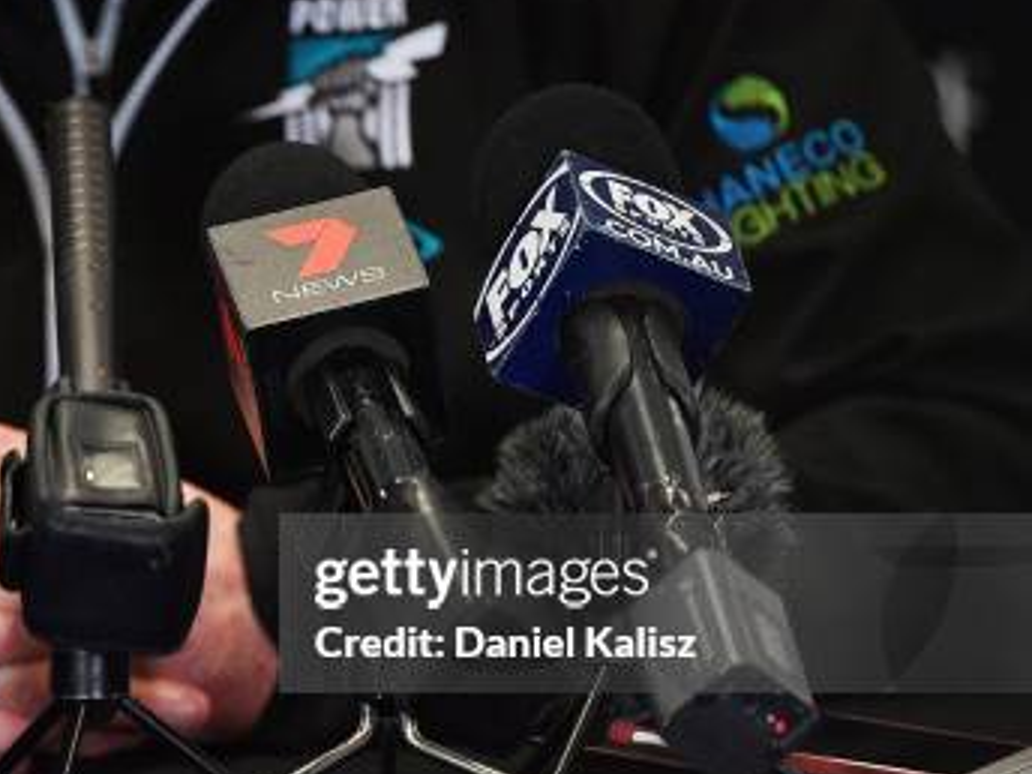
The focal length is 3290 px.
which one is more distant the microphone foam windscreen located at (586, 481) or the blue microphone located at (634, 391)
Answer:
The microphone foam windscreen.
